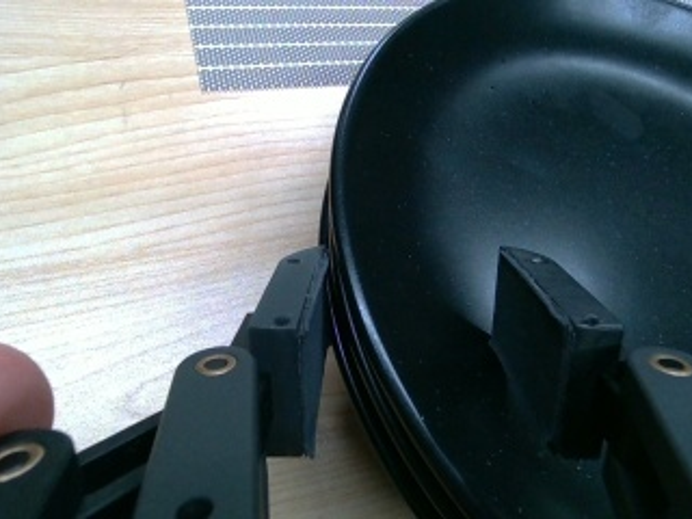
Checking: how far is point (416,472) from my camera right now? Give it in cm. Format: JSON
=> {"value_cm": 7.2}
please estimate depth for point (338,264)
Give it in cm. Format: JSON
=> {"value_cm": 8.5}
Say whether point (533,245) is located less than 5.8 centimeters from the camera that shot this. Format: JSON
=> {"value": false}
Determine whether point (457,494) is positioned at a distance of less than 4.5 centimeters from the camera. Format: JSON
=> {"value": false}
